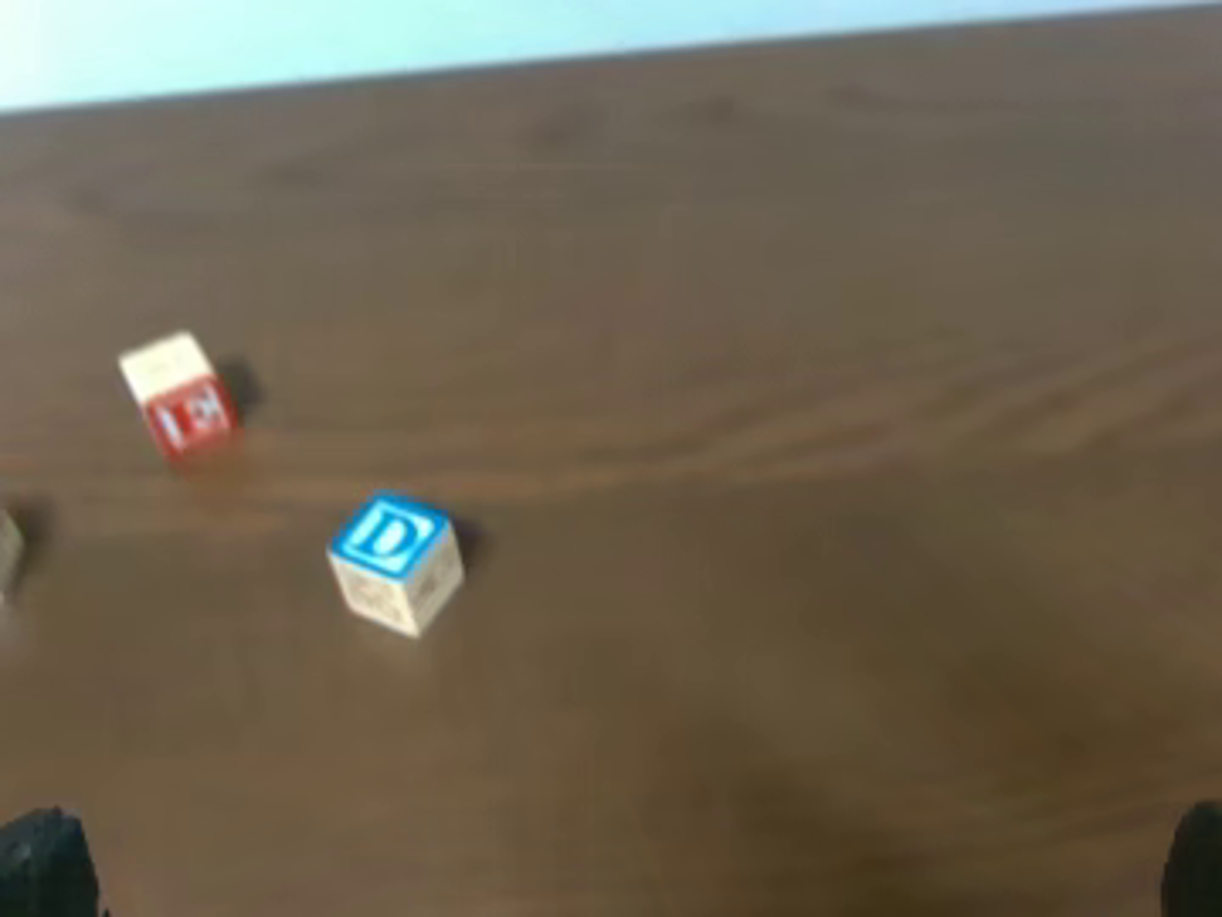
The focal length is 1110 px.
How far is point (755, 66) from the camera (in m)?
0.608
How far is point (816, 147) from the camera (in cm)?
55.0
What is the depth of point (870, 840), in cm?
30.6
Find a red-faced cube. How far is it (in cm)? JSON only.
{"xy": [168, 371], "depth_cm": 41.5}
